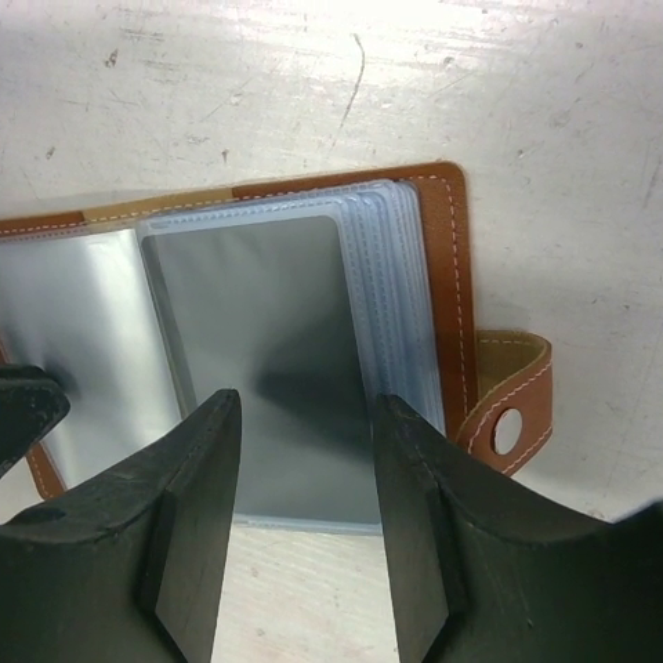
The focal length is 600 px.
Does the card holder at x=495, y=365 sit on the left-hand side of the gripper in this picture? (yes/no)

no

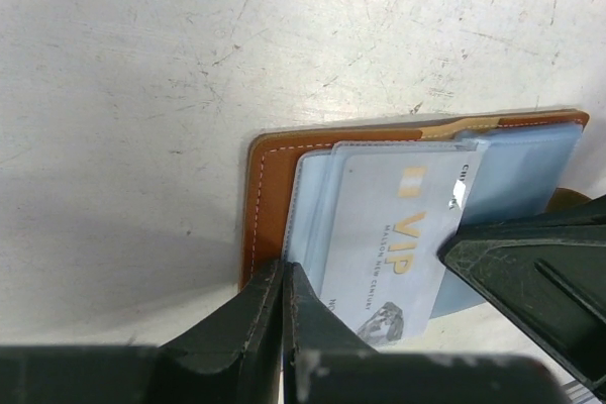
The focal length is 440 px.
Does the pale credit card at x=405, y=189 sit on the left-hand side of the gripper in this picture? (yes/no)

no

